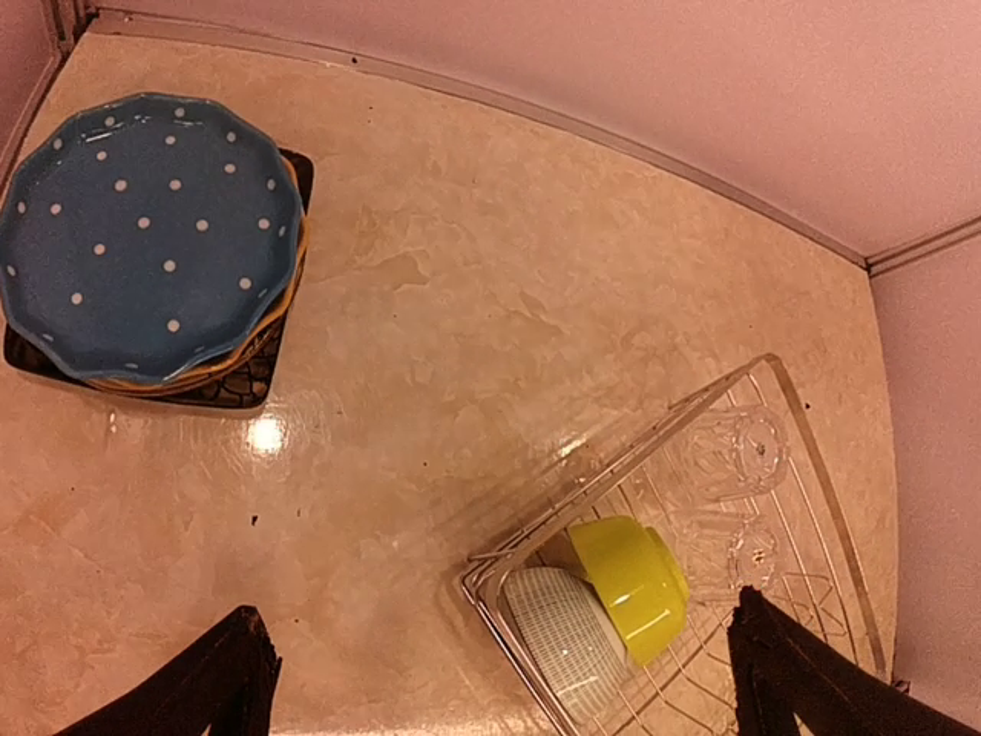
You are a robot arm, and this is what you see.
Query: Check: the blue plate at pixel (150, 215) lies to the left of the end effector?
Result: yes
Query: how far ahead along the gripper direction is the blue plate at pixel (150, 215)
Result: About 0.229 meters along the axis.
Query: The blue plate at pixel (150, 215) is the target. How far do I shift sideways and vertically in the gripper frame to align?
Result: Move 0.208 meters to the left and 0.049 meters up.
